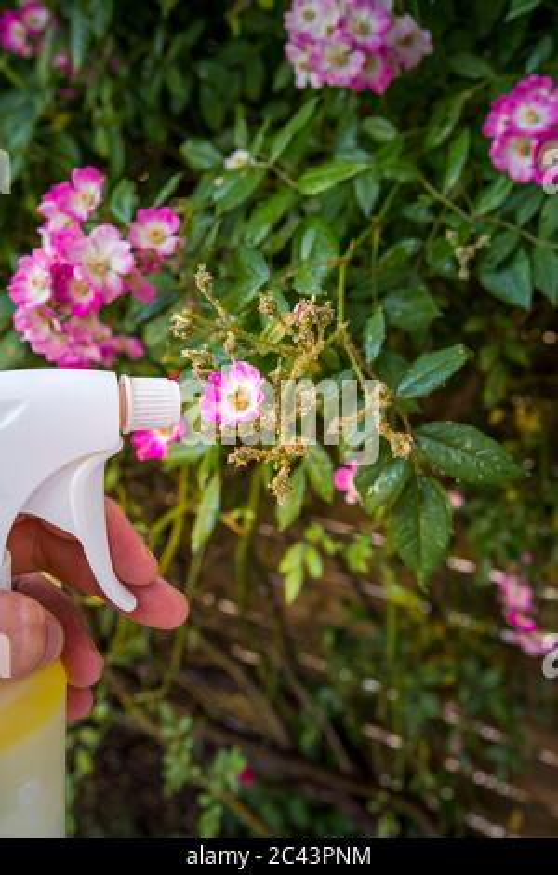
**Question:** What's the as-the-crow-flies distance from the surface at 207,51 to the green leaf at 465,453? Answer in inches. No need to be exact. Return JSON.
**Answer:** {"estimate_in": 18}

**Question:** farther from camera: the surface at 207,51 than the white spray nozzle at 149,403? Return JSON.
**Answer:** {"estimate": true}

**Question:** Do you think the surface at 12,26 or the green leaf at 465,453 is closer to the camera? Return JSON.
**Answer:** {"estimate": "green leaf at 465,453"}

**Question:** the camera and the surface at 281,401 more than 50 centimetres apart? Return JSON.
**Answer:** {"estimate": true}

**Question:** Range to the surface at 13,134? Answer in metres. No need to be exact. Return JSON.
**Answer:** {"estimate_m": 1.17}

